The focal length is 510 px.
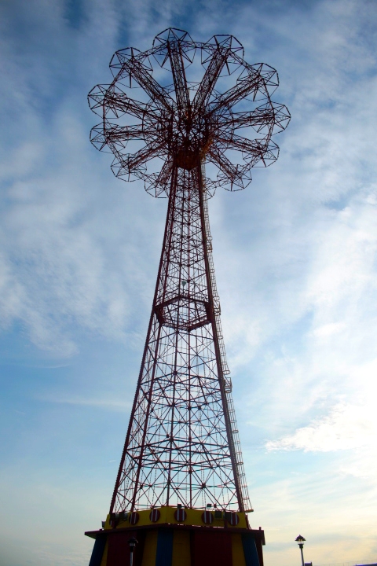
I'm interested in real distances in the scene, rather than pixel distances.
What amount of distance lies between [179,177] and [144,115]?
7.59 m

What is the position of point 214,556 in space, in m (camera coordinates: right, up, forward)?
(1.63, -16.92, 31.41)

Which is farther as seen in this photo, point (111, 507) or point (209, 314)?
point (209, 314)

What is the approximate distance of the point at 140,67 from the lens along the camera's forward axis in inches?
1671

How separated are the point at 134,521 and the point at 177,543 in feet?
10.8

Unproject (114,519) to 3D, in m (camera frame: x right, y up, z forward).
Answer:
(-5.00, -15.91, 34.16)

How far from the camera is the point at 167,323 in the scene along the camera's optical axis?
42.6m

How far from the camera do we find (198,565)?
30656mm

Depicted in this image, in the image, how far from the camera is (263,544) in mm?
34031

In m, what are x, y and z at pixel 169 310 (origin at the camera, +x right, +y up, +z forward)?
(-1.63, -2.36, 42.84)

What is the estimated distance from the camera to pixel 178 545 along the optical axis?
31641 mm

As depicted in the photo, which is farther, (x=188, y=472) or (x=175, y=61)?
(x=175, y=61)

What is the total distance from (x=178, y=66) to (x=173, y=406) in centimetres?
2840

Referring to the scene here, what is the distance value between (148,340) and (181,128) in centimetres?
1919

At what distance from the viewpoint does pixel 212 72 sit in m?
44.0

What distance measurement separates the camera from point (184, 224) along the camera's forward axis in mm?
47500

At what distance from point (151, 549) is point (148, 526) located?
1349 millimetres

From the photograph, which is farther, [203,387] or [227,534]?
[203,387]

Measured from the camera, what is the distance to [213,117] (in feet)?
147

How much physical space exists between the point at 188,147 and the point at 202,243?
8.84m

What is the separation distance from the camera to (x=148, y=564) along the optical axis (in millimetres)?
31234
